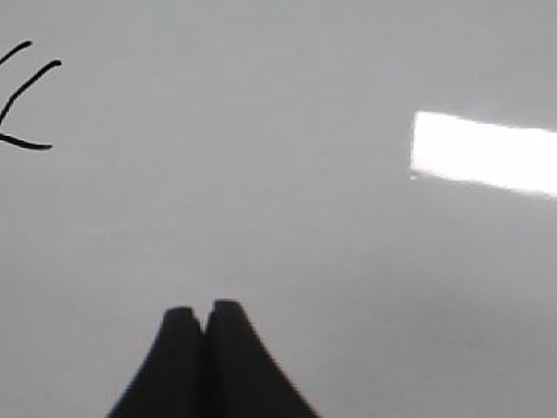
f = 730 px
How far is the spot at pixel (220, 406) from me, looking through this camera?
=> 8.8 cm.
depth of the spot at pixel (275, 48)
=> 28.7 cm.
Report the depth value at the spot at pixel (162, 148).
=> 28.1 cm.
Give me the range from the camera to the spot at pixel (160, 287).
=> 26.1 cm.
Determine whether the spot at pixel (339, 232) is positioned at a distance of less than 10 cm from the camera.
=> No.
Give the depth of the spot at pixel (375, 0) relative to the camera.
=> 28.5 cm.
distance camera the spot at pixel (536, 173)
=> 24.7 cm.
